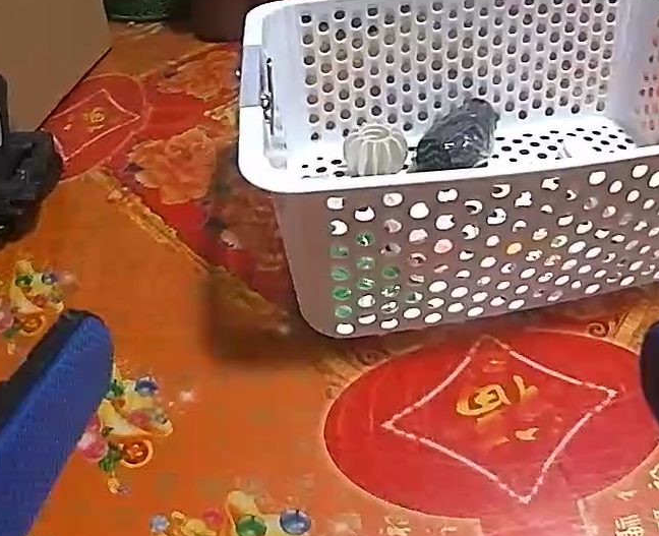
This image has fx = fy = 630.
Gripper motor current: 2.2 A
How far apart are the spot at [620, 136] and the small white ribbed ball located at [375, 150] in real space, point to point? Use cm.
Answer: 20.1
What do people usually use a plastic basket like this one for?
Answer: Holding laundry or household items
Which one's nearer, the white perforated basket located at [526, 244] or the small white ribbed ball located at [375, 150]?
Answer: white perforated basket
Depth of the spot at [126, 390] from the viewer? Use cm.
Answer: 33.0
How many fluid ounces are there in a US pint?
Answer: 16 fluid ounces
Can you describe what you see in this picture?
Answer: A white plastic basket full of holes, holding a pale ribbed ball and a dark bundle, sits on a colourful orange and red patterned surface.
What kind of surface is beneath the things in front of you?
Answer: It is a bright orange and red covering with decorative patterns.
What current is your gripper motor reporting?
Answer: My gripper motor is reporting 2.2 A.
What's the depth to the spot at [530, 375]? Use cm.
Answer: 32.0
